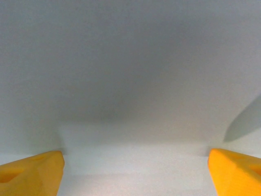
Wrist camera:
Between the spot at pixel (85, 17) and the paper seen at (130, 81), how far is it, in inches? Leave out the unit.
1.4
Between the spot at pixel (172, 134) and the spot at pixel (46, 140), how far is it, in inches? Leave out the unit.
3.0
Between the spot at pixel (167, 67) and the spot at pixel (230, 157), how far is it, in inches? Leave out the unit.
2.1
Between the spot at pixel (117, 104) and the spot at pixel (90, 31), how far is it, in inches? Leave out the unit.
1.5
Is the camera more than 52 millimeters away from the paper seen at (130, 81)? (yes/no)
Yes.
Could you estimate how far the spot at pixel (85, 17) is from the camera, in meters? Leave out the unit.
0.070
